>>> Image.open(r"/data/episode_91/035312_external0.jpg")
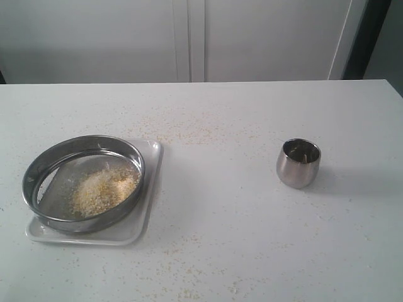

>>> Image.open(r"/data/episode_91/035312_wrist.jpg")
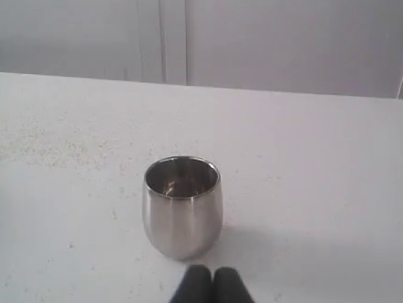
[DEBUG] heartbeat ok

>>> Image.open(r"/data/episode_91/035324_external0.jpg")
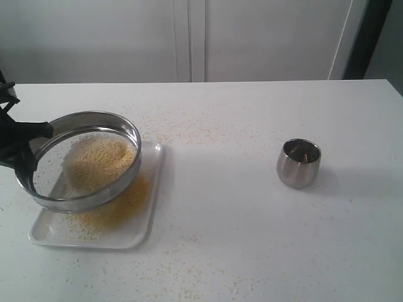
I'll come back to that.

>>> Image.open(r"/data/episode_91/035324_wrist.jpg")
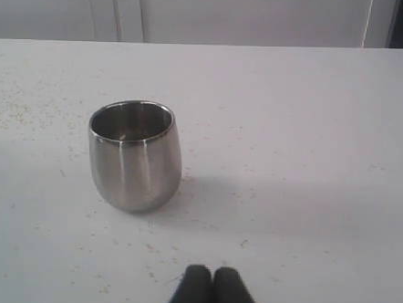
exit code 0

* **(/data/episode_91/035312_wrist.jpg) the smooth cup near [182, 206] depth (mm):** 386
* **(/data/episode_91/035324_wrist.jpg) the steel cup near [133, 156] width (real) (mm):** 73
